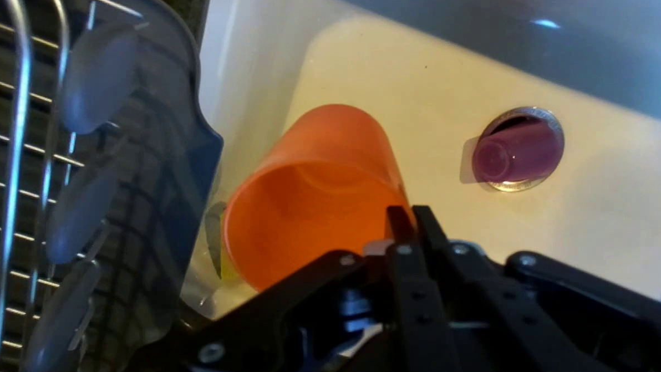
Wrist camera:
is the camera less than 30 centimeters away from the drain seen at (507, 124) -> No
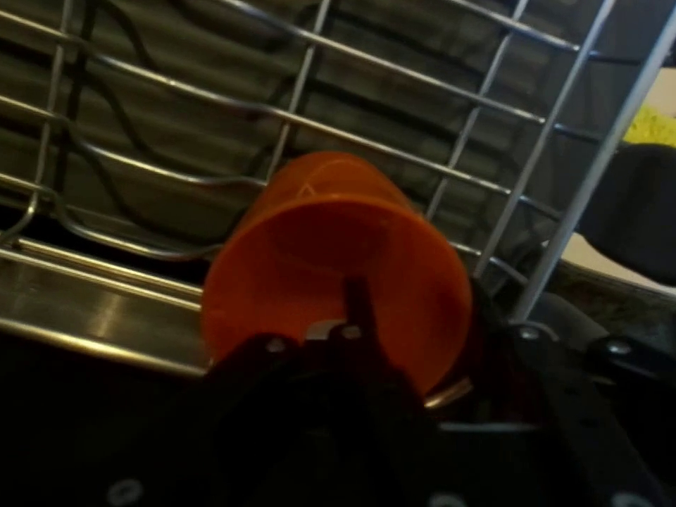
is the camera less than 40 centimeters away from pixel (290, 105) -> Yes
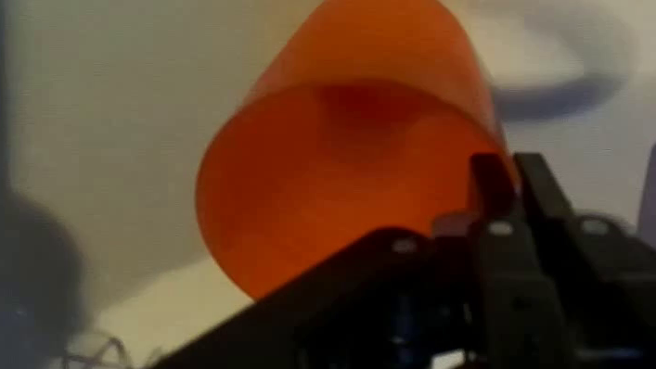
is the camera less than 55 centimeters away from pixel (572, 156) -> Yes
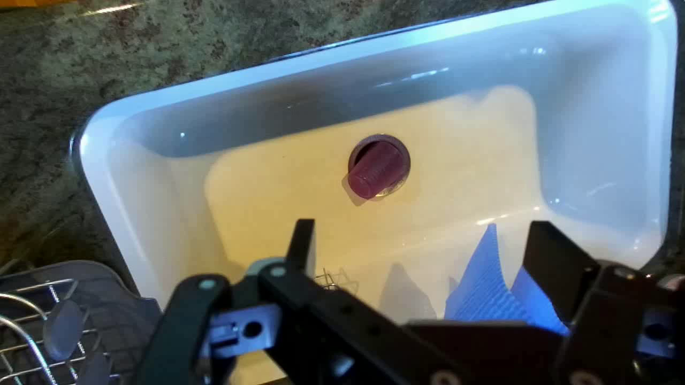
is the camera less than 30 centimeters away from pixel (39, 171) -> No
